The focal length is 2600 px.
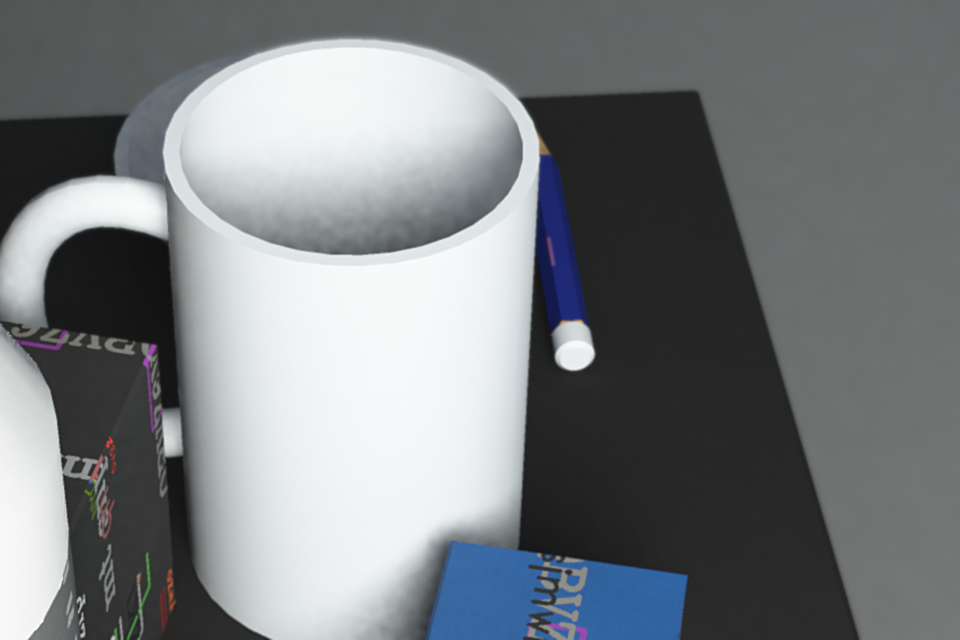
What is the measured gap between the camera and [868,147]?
2.068m

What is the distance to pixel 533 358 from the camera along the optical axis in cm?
58.7

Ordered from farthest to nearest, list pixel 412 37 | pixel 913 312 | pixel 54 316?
pixel 412 37 → pixel 913 312 → pixel 54 316

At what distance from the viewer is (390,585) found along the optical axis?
50.7 centimetres

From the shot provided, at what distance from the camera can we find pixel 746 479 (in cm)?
56.0

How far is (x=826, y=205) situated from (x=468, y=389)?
61.16 inches

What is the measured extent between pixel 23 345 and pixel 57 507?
13.1 cm

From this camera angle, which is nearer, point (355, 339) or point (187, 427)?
point (355, 339)

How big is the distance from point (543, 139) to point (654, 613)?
0.655 feet

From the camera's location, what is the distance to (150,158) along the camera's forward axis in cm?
61.7

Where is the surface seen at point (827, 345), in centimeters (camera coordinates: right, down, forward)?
(25.2, 1.9, 188.5)

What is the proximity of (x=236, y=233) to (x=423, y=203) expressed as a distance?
7.3 centimetres

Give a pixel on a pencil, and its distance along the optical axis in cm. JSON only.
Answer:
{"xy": [560, 270], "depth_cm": 59.8}

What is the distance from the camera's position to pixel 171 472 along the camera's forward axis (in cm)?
55.6

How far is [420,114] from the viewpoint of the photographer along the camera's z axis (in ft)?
1.674

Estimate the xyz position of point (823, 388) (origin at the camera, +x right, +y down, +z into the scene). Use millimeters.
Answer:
(245, 49, 1850)

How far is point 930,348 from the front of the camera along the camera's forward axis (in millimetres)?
1886

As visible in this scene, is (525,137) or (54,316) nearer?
(525,137)
